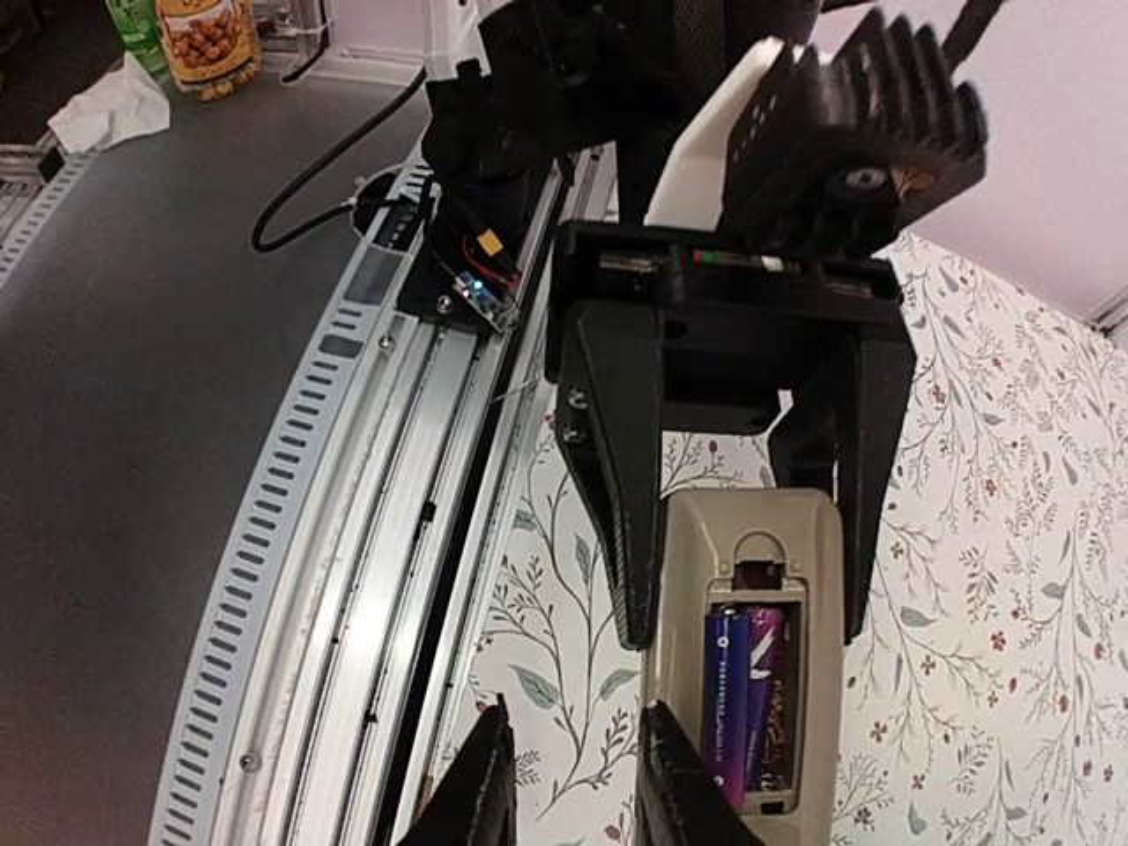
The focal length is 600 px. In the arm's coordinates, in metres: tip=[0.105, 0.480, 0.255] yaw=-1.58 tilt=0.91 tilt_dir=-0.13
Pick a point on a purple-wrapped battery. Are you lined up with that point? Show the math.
Purple-wrapped battery: pixel (727, 626)
Spot straight below the gripper: (506, 706)
Error right in the picture ≈ 0.038 m
Error up in the picture ≈ 0.018 m
Picture right, in the arm's axes = (cos(yaw), sin(yaw)) = (cos(-1.58), sin(-1.58)) = (-0.009, -1.000)
Picture up, in the arm's axes = (-sin(yaw), cos(yaw)) = (1.000, -0.009)
Move = error right × picture right + error up × picture up = 0.038 × (-0.009, -1.000) + 0.018 × (1.000, -0.009) = (0.018, -0.038) m
Goal = tip + move = (0.105, 0.480) + (0.018, -0.038) = (0.123, 0.442) m
Length of the move = √(0.018² + (-0.038)²) = 0.042 m
Lined up (within 0.02 m)? 0.042 ≥ 0.02, so no
